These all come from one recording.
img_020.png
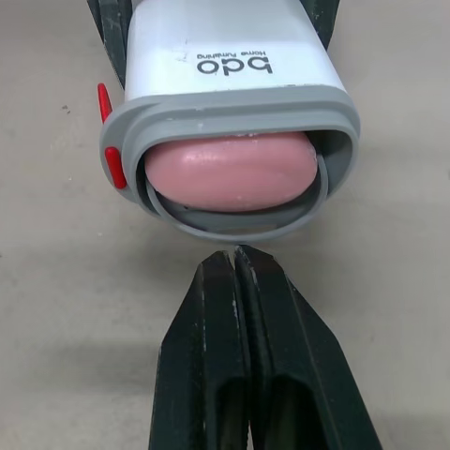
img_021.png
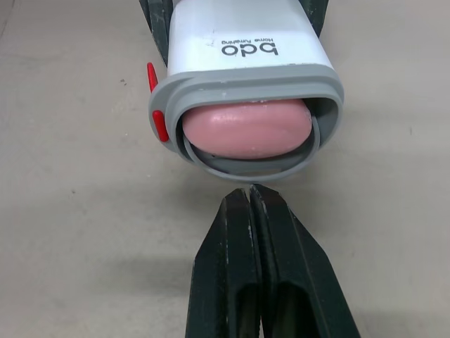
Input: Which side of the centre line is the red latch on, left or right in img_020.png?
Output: Left.
